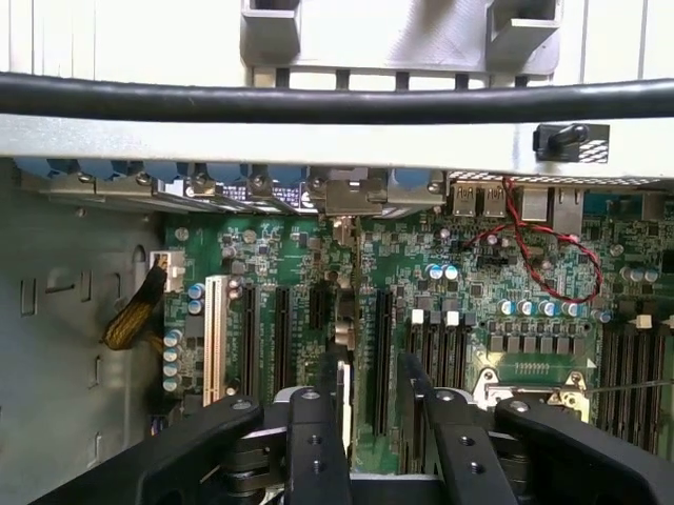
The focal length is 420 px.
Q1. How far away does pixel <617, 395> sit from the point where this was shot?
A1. about 259 mm

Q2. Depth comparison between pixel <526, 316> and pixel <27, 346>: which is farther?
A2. pixel <526, 316>

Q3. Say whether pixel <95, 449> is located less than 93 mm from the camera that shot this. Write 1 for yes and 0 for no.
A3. 0

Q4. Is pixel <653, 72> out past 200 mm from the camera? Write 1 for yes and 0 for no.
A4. 1

